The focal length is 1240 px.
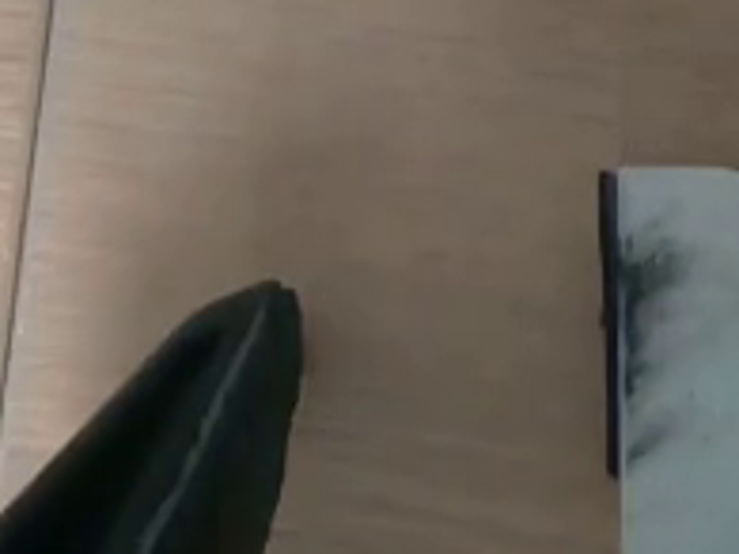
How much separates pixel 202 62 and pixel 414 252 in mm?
33

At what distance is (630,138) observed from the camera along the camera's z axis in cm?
14.1

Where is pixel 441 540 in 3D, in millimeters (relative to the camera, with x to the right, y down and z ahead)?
(8, 30, 143)

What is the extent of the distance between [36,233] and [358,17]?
0.045 meters

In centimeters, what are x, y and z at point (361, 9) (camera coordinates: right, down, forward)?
(0.0, -3.1, 15.0)

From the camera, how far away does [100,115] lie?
15.7 cm

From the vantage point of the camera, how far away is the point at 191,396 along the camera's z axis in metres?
0.110

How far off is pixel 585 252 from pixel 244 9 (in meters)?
0.048

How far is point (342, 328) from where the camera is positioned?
0.486 feet

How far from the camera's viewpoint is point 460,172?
0.146 metres

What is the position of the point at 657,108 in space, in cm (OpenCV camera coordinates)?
(3.3, -2.0, 14.1)

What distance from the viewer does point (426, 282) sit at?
0.146 m

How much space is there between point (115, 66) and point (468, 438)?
59 mm

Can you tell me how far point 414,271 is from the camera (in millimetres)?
147

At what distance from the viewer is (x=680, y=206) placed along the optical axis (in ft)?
0.419

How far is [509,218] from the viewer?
0.144 m
